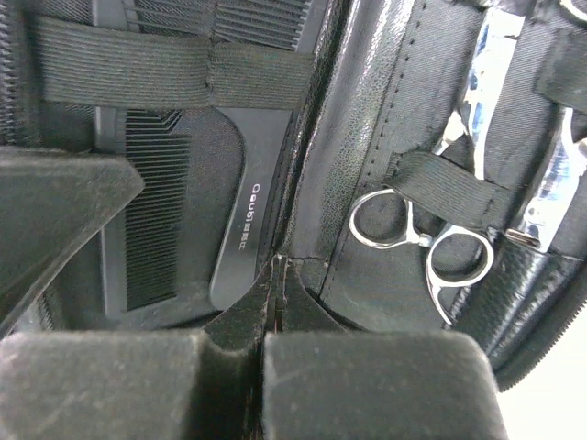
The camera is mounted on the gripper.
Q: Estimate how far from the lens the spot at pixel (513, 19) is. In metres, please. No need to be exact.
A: about 0.11 m
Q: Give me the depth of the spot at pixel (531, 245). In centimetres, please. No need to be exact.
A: about 14 cm
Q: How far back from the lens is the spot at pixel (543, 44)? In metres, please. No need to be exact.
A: about 0.11 m
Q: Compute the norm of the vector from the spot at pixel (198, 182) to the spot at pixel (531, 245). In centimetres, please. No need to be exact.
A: about 13 cm
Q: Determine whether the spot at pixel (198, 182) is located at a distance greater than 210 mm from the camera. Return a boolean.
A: false
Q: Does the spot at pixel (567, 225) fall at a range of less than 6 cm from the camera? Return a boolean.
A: false
